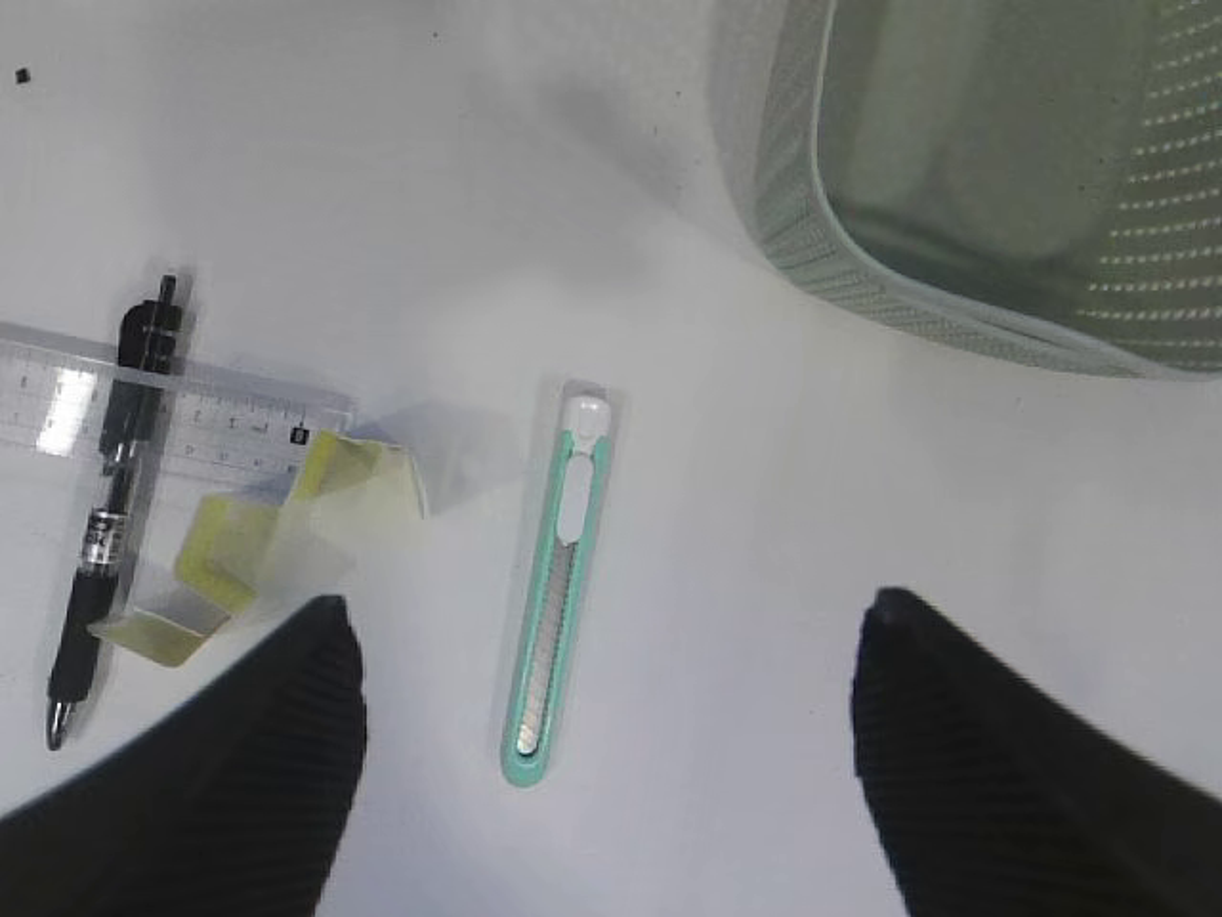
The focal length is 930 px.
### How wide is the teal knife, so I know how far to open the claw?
1.8 cm

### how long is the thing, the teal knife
13.0 cm

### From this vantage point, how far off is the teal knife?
30.7 cm

